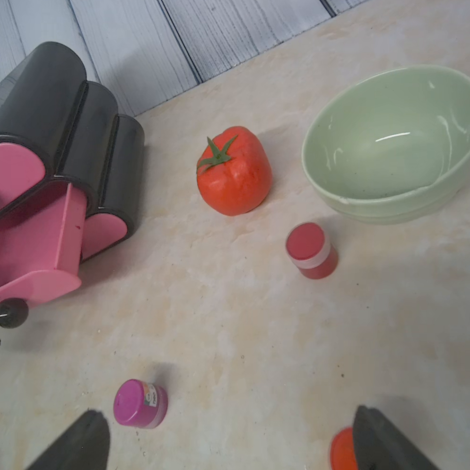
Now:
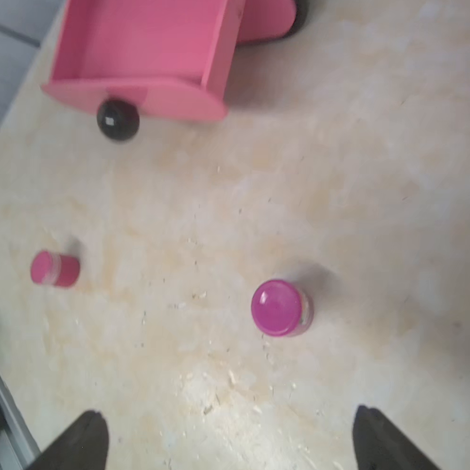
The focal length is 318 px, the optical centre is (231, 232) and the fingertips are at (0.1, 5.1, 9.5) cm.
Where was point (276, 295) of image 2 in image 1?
[127, 390]
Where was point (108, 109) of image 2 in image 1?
[3, 307]
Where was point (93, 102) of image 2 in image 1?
out of view
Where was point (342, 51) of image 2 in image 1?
[158, 232]
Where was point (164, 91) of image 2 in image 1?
[34, 280]
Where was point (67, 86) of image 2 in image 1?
out of view
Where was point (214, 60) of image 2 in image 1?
[61, 252]
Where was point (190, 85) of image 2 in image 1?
[47, 269]
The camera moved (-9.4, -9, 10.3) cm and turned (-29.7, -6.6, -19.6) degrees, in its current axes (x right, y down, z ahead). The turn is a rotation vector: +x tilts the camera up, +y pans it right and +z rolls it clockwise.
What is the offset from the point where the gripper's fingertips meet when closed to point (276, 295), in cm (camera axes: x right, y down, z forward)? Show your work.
In image 1: (127, 390)
Lens distortion: small
With the camera's turn undone = (127, 390) rotated by (29.7, 6.6, 19.6) degrees = (158, 182)
Disparity in x = 158 - 276 = -118 px
Pixels from centre = 158 - 231 = -73 px
Depth = (focal length × move right - pixels from centre × move ahead) / disparity = (318 × (-9.4) - (-73) × 10.3) / (-118) = (-2989.2 - (-751.9)) / (-118) = -2237.3 / (-118) = 19.0 cm
Right of the camera ≈ 2.7 cm
Down from the camera ≈ 3.5 cm
Offset = (right, down, depth) - fingertips = (2.7, 3.5, 19.0) - (0.1, 5.1, 9.5) = (2.6, -1.6, 9.5) cm
If I closed now, would that point be between the fingertips? no
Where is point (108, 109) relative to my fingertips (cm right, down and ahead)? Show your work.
In image 1: (3, 307)
Lens distortion: small
With the camera's turn undone = (3, 307) rotated by (29.7, 6.6, 19.6) degrees = (57, 65)
Disparity in x = 57 - 108 = -51 px
Pixels from centre = 57 - 231 = -174 px
Depth = (focal length × move right - pixels from centre × move ahead) / disparity = (318 × (-9.4) - (-174) × 10.3) / (-51) = (-2989.2 - (-1792.2)) / (-51) = -1197 / (-51) = 23.5 cm
Right of the camera ≈ -9.1 cm
Down from the camera ≈ -8.5 cm
Offset = (right, down, depth) - fingertips = (-9.1, -8.5, 23.5) - (0.1, 5.1, 9.5) = (-9.2, -13.6, 14.0) cm
If I closed now, would that point be between the fingertips? no
